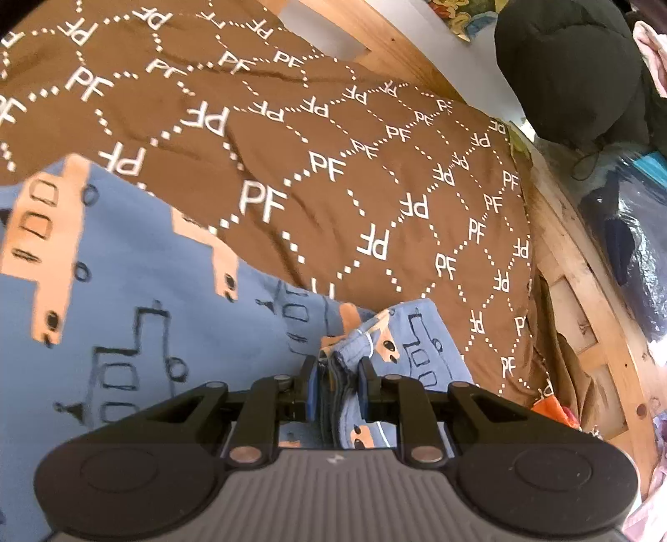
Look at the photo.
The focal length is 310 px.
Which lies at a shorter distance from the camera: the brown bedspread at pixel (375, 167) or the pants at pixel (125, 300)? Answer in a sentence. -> I'd say the pants.
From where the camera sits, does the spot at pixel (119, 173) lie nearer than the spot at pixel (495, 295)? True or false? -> True.
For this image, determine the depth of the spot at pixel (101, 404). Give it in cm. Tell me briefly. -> Depth: 8.9 centimeters.
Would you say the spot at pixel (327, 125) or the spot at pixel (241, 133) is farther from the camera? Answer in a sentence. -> It would be the spot at pixel (327, 125).
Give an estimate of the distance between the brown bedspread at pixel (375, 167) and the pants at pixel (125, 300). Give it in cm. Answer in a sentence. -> That's roughly 23.5 centimeters.
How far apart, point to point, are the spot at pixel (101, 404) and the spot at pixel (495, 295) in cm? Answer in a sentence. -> I get 37.8 centimeters.
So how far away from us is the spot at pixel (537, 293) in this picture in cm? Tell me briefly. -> 41.7 centimeters.
